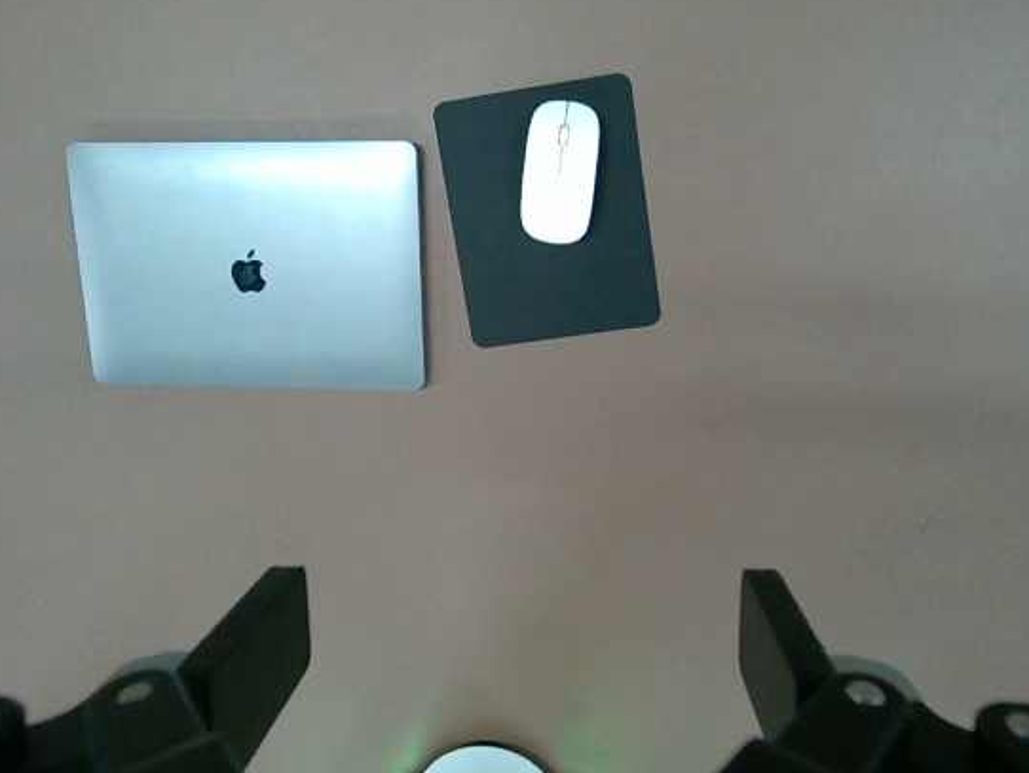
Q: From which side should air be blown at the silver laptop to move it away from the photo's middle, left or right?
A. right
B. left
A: A
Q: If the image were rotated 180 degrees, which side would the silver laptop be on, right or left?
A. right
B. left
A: A
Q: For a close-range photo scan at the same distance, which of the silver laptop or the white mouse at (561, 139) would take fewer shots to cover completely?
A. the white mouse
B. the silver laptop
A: A
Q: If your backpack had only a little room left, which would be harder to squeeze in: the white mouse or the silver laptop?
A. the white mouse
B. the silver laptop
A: B
